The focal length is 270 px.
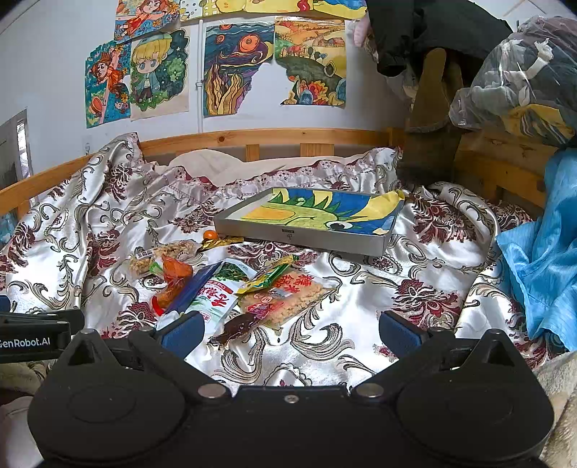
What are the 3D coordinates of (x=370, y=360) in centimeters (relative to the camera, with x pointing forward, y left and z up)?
(26.4, -8.5, -12.2)

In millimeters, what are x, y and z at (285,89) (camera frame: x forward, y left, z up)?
(856, 24, 574)

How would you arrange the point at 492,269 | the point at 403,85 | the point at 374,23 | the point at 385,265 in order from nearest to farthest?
the point at 492,269 < the point at 385,265 < the point at 374,23 < the point at 403,85

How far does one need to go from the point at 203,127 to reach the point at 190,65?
0.856 feet

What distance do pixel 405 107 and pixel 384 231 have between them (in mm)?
707

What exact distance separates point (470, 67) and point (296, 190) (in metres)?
0.571

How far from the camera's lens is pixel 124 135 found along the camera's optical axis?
77.1cm

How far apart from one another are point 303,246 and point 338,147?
0.564 meters

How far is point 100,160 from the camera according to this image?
24.11 inches

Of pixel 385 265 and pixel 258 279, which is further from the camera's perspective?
pixel 385 265

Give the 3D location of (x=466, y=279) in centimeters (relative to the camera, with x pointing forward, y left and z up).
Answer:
(35.4, -26.9, -5.0)

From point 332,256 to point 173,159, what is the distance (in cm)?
73.3

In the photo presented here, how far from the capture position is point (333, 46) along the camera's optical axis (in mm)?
781

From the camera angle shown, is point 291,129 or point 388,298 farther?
point 291,129

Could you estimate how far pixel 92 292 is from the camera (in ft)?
1.118

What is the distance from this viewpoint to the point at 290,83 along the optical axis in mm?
846

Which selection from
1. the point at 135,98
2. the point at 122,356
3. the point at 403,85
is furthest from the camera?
the point at 135,98

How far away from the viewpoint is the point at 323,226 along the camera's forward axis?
546mm

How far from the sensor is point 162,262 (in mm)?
404

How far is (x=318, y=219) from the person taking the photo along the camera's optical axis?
0.590 m

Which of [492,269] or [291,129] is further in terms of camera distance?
[291,129]

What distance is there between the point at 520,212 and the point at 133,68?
1.283 m

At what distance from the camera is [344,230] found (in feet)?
1.709
